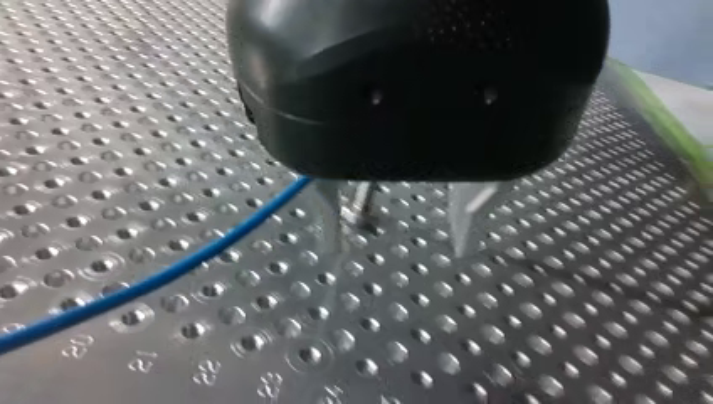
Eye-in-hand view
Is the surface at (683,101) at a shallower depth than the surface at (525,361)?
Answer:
no
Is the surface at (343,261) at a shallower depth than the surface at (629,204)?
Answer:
yes
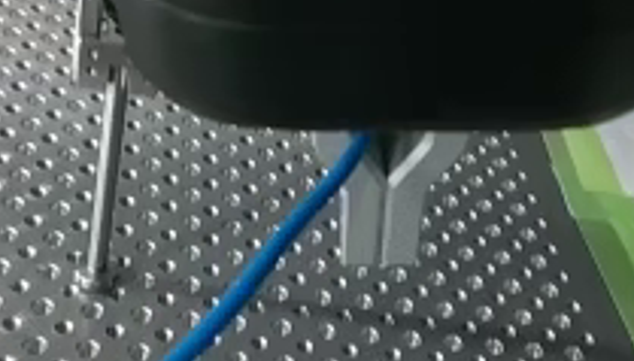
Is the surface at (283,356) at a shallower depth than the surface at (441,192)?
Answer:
yes
